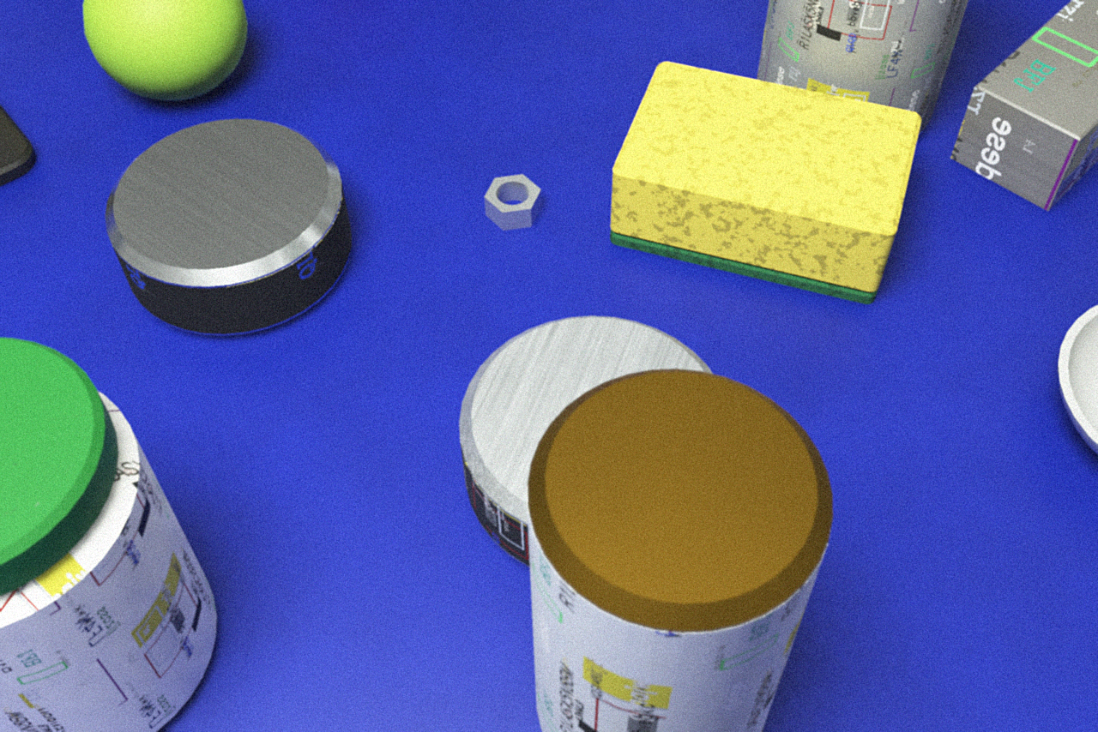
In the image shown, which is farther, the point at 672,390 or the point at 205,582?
the point at 205,582

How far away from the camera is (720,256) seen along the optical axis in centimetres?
45.2

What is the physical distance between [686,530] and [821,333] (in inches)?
8.10

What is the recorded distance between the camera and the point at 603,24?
1.804 feet

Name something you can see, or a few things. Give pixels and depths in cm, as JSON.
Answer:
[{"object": "can", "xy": [671, 554], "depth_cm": 24.8}, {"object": "sponge", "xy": [763, 181], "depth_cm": 43.1}]

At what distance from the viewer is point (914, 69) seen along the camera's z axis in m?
0.459

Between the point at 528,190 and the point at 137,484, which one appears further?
the point at 528,190

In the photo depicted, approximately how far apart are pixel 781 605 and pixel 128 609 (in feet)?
0.537

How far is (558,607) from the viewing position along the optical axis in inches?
10.34

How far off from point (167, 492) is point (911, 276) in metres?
0.278

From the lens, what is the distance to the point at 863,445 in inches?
16.13

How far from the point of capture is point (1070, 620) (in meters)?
0.370

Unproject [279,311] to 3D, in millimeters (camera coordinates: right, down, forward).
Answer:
(-97, -20, 434)

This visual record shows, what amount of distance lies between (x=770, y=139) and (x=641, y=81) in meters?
0.100

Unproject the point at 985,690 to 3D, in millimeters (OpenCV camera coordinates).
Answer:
(128, 96, 357)

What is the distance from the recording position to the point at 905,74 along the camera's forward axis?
1.505 feet

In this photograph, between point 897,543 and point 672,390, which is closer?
point 672,390

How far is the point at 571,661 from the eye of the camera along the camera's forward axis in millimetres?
277
